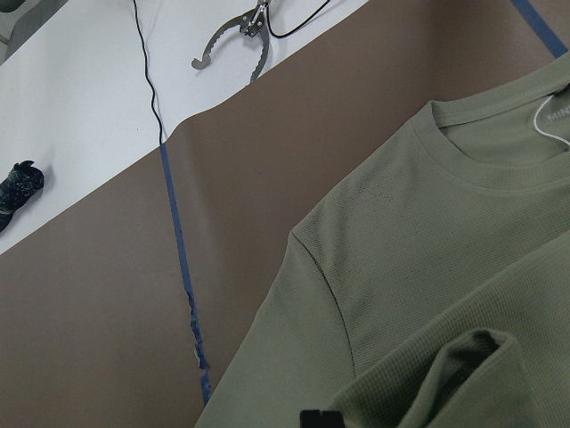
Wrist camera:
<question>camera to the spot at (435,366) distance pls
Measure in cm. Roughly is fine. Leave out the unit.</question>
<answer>18</answer>
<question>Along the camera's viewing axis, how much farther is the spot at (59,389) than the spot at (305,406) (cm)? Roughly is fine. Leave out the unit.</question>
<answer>16</answer>
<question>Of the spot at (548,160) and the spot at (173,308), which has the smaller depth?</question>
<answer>spot at (548,160)</answer>
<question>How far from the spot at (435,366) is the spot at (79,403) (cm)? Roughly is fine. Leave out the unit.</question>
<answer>45</answer>
